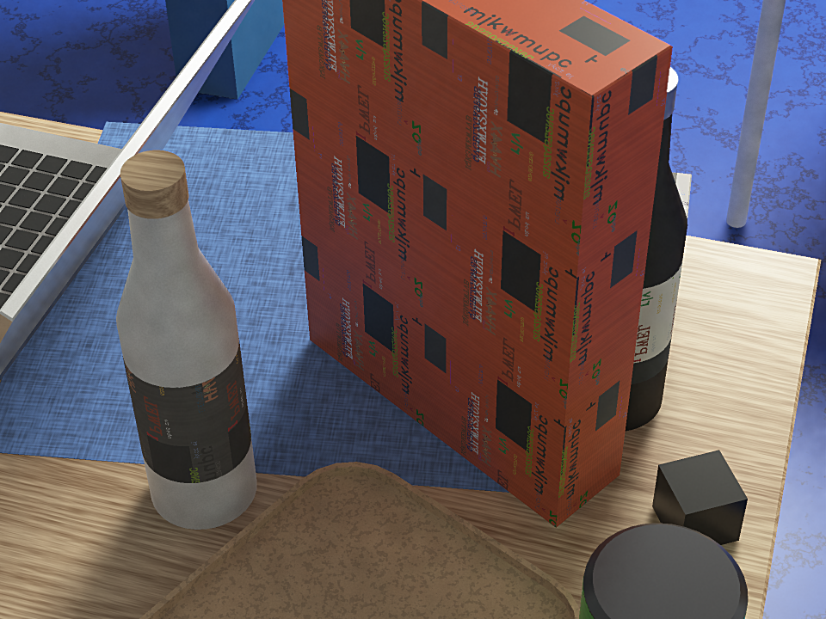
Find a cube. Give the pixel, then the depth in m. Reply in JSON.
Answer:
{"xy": [700, 496], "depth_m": 0.840}

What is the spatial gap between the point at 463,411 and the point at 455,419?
1.3cm

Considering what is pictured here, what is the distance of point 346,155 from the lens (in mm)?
835

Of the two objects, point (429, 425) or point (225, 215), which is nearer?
point (429, 425)

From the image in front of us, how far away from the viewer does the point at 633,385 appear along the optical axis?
0.895 metres

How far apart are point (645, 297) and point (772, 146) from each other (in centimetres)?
157.0

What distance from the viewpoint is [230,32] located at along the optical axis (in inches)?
36.91

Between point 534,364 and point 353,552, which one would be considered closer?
point 534,364

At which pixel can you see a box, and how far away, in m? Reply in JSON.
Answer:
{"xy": [482, 220], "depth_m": 0.772}

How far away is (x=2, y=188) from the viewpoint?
41.97 inches

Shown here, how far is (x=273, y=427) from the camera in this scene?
926 millimetres

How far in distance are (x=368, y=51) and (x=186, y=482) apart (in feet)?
0.826

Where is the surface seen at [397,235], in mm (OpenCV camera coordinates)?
(-8, -39, 838)

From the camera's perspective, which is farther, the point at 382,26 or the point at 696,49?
the point at 696,49

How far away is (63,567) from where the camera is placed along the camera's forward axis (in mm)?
855

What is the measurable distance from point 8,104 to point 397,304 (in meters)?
1.712

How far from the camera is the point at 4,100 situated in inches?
96.39

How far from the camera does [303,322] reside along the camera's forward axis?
3.243 ft

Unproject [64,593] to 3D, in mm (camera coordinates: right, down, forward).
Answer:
(-186, 152, 843)
